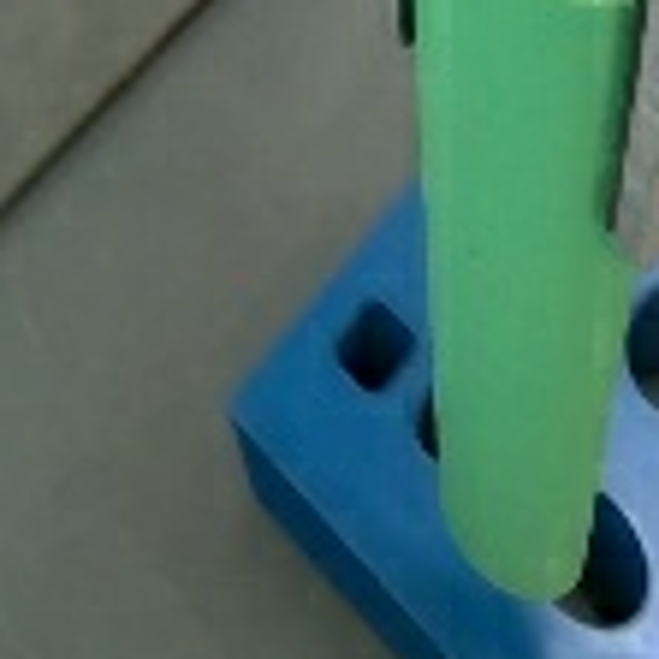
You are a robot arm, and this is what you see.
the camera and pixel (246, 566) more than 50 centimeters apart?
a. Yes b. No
b.
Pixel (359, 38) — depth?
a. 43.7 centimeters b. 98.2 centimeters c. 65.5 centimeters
a.
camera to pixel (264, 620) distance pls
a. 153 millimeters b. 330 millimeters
b.
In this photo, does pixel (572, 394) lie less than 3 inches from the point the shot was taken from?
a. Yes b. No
b.
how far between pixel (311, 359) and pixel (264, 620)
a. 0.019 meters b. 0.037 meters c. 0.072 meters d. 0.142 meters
c.
